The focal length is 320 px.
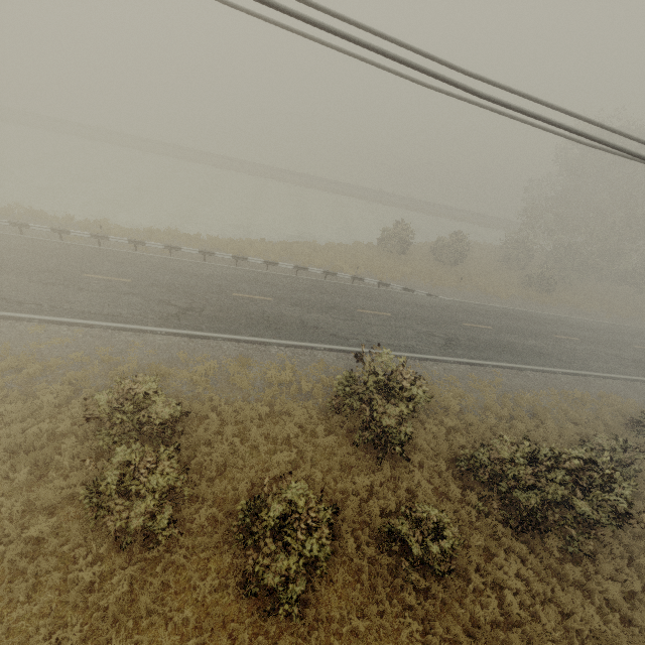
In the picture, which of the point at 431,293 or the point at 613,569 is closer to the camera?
the point at 613,569

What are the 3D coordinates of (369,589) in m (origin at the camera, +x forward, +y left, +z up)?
(8.55, -1.24, -7.07)

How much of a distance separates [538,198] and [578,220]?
484cm

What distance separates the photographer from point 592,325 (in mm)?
26344

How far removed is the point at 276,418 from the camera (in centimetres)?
1243

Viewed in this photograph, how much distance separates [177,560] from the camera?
8062 millimetres

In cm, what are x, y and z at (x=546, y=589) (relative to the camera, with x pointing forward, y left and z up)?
(954, -663, -788)

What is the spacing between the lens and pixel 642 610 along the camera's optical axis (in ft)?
31.6

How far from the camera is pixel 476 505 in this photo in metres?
11.0

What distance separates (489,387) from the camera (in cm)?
1684

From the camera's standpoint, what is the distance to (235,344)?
49.7 ft

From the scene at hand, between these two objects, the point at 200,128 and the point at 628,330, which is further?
the point at 200,128

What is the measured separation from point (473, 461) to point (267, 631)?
8088 millimetres

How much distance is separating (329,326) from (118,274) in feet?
38.1

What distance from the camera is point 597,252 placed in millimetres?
30188

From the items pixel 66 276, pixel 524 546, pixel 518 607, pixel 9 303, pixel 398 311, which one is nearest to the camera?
pixel 518 607

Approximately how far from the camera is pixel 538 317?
25.1m

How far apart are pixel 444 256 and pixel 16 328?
30586 millimetres

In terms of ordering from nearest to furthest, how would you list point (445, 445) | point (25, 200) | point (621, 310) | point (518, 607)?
point (518, 607) → point (445, 445) → point (25, 200) → point (621, 310)

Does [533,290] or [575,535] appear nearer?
[575,535]
